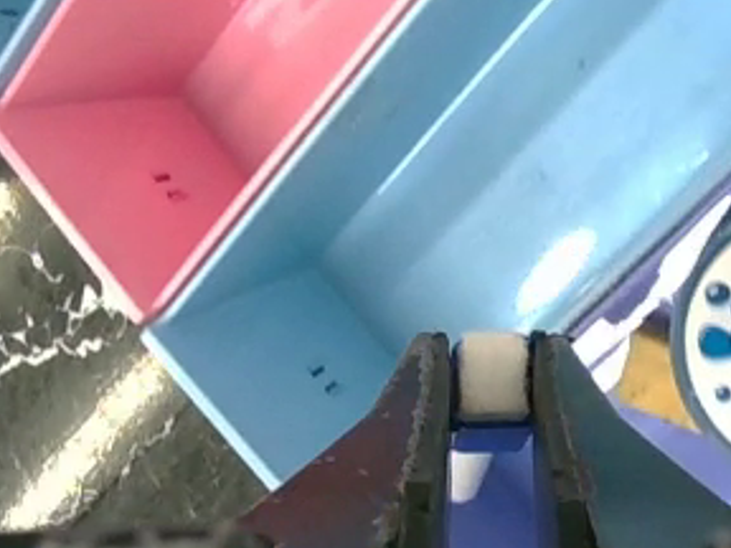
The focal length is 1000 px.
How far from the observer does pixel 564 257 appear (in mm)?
284

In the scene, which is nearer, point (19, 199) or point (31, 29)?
point (31, 29)

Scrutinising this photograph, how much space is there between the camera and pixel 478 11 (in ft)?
0.792

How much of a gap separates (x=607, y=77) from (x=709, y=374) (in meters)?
0.100

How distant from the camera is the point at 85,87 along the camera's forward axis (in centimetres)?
30.1

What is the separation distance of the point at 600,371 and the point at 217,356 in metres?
0.105

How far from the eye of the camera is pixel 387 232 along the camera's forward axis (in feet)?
1.019

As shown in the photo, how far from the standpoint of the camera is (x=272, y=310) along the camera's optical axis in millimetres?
299

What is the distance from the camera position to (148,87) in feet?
1.058

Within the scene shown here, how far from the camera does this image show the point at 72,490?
0.414 m

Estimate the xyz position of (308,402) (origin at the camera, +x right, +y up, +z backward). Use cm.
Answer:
(-1.5, -3.5, -28.3)

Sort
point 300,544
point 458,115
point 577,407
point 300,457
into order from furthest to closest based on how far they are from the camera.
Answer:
1. point 458,115
2. point 300,457
3. point 577,407
4. point 300,544

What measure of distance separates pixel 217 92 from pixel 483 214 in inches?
3.92

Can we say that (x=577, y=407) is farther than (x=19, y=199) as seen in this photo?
No

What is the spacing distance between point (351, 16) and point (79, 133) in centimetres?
8.5

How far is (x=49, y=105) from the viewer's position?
0.970 ft

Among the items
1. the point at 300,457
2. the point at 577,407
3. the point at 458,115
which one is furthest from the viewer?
the point at 458,115

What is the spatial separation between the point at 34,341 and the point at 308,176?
194 millimetres

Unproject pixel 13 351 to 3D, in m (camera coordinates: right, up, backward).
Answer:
(-0.136, -0.030, -0.412)

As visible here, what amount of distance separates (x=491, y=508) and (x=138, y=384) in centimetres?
15.0

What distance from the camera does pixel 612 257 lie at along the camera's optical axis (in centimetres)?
27.6

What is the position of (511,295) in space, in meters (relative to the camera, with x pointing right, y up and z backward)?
(0.044, -0.006, -0.295)

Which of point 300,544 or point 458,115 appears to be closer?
point 300,544
